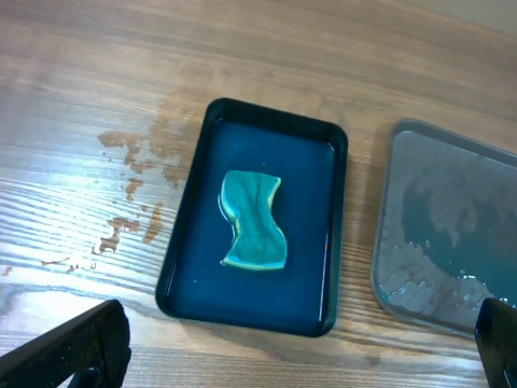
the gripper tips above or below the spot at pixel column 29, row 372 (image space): above
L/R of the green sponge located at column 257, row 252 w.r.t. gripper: left
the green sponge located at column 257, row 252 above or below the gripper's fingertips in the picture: above
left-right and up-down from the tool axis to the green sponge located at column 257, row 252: left by 5.0 cm, down by 15.2 cm
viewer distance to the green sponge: 38.0 cm
